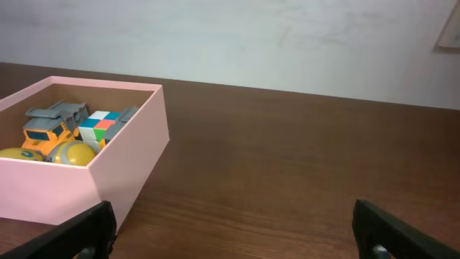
Aligning the TCP with the cube at (87, 126) requires a shift to the left.
The approach-axis offset between the TCP and the cube at (87, 126) is 9.7 inches.
